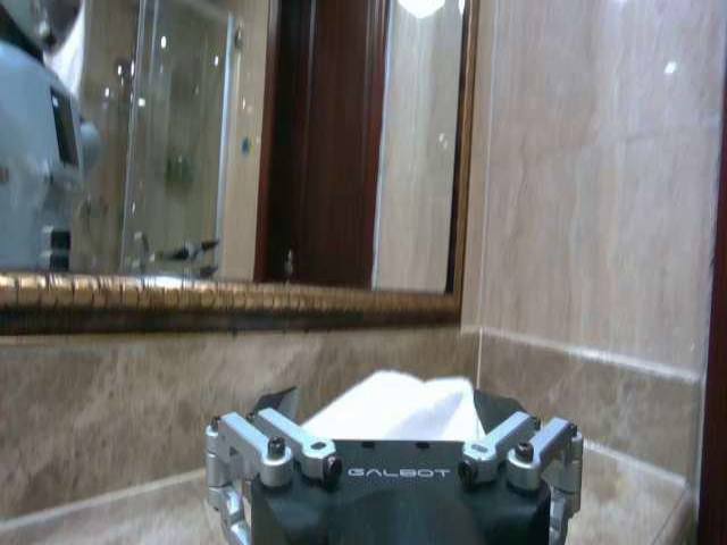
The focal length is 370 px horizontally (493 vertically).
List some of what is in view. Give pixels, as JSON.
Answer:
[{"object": "towel", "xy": [398, 408]}]

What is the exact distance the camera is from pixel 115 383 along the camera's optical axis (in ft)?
1.198

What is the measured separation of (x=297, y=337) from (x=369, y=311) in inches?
4.84

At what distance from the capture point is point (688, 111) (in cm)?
54.5

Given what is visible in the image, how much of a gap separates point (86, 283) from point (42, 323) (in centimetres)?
4.3

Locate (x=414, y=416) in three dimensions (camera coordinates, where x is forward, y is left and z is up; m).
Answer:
(0.352, -0.043, -0.102)

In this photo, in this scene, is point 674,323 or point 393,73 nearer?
point 674,323

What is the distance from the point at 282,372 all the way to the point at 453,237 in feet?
1.245

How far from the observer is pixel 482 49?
2.595ft

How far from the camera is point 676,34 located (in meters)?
0.561

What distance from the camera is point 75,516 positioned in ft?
1.096

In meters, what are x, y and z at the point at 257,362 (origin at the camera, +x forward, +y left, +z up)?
(0.458, 0.140, -0.083)

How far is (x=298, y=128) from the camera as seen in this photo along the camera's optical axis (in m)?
1.359

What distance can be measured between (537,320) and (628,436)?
7.75 inches

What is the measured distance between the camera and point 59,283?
0.338m

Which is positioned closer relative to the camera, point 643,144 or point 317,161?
point 643,144

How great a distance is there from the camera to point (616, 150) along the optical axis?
0.613 metres

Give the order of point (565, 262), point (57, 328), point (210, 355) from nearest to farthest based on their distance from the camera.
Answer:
point (57, 328) → point (210, 355) → point (565, 262)
